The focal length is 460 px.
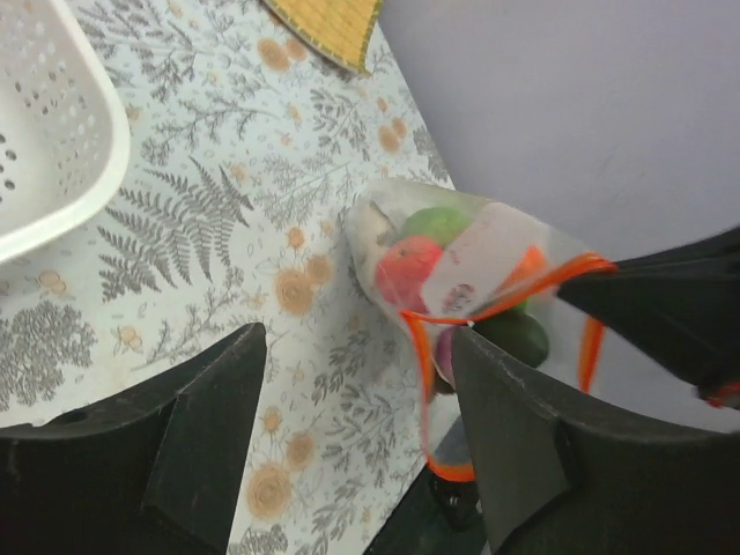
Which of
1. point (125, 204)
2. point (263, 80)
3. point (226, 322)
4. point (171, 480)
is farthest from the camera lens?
point (263, 80)

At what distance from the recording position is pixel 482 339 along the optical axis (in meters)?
0.13

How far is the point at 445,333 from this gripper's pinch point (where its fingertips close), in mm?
133

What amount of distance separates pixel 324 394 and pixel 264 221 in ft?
0.56

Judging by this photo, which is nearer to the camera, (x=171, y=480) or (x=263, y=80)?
(x=171, y=480)

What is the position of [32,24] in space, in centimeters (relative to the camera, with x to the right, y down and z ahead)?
(-19.6, -15.4, 26.8)

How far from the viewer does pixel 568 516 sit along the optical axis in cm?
6.8

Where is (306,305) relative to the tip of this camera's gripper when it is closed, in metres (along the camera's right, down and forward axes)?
(-0.050, 0.005, 0.284)

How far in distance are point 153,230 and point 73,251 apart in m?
0.06

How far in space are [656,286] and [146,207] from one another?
0.34 m

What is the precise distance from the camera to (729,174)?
0.54 m

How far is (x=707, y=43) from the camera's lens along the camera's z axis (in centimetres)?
50.6

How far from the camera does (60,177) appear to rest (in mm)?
305

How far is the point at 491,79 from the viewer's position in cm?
64.7

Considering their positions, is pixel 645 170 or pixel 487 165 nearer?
pixel 645 170

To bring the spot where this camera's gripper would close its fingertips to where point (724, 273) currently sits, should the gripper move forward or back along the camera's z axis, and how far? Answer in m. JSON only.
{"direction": "forward", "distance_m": 0.060}

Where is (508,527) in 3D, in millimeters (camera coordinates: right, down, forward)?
(31, 51, 93)

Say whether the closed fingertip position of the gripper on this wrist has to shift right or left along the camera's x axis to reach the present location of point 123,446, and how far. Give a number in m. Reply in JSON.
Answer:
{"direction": "left", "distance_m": 0.032}

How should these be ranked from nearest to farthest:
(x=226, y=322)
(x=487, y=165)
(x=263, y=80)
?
(x=226, y=322) < (x=263, y=80) < (x=487, y=165)

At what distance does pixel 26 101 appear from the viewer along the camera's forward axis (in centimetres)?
29.9

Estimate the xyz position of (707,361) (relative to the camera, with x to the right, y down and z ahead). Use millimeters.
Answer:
(176, 40, 228)

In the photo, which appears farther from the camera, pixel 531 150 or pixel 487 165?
pixel 487 165

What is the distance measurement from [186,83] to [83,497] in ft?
1.38

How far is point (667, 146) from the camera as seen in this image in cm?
56.0

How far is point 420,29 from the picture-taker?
0.68 meters

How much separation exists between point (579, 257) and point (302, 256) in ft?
0.87

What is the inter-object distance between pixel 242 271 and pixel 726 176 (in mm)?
574
